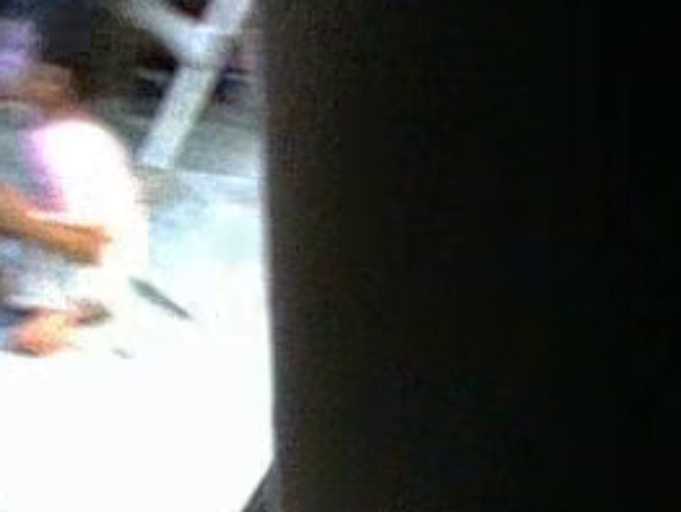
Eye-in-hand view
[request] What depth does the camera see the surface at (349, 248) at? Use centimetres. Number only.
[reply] 6.4
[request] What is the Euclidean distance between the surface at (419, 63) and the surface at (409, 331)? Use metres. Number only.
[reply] 0.016
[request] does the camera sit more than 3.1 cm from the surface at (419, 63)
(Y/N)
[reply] Y
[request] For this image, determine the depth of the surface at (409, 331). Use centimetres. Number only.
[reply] 6.4
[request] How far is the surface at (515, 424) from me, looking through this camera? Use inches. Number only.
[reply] 2.5
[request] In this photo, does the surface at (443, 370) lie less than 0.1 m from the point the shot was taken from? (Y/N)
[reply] Y
